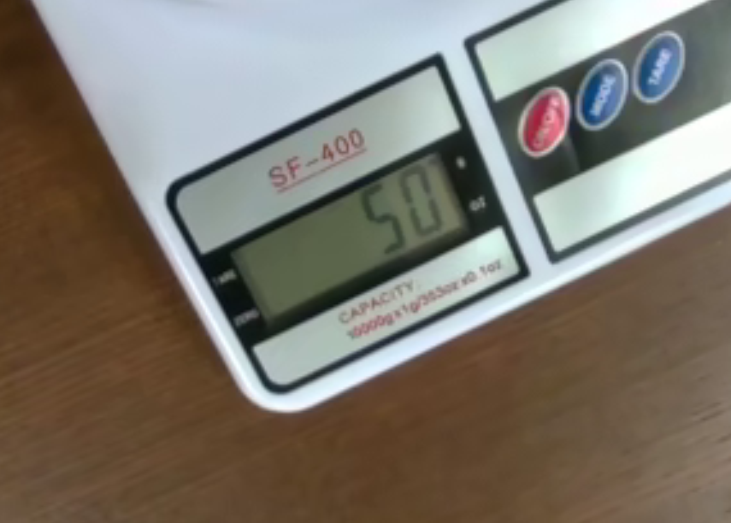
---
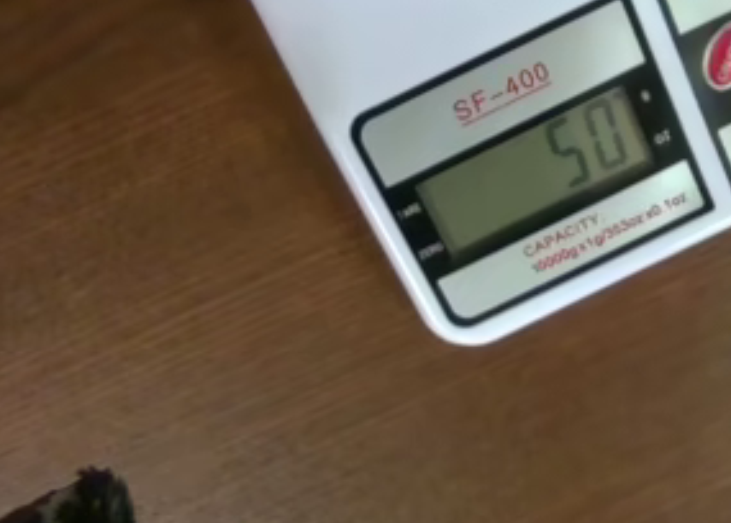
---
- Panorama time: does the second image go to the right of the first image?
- No
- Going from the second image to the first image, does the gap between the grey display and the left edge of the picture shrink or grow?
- Shrink
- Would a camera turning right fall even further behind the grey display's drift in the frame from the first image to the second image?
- No
